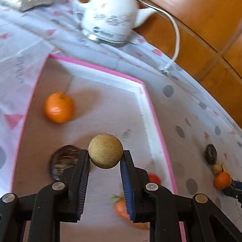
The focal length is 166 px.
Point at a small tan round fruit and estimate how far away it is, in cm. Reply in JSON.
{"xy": [105, 151], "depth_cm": 10.8}
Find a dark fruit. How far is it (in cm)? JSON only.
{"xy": [62, 161], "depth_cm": 15.7}
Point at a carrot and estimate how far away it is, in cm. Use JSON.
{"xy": [121, 208], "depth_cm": 15.4}
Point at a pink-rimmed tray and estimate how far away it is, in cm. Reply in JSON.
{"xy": [147, 109], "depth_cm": 28.1}
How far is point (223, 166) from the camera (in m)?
0.297
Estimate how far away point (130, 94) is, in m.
0.320
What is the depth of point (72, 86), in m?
0.268
